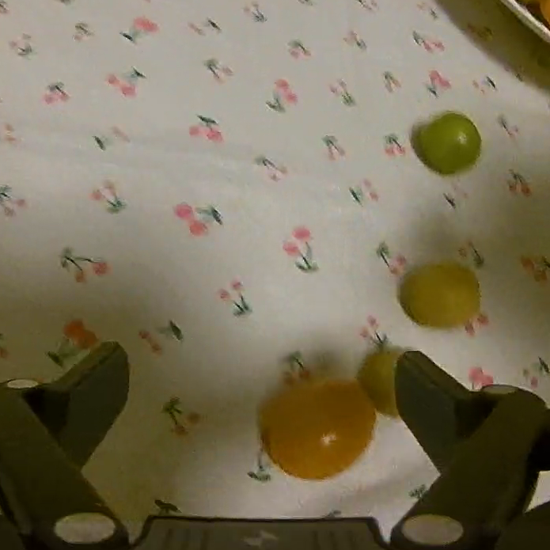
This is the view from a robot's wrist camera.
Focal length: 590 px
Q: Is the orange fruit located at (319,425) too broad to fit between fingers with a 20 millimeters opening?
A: Yes.
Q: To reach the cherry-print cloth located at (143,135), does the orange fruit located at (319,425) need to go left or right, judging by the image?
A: Left.
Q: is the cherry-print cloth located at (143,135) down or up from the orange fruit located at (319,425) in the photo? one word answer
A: Up.
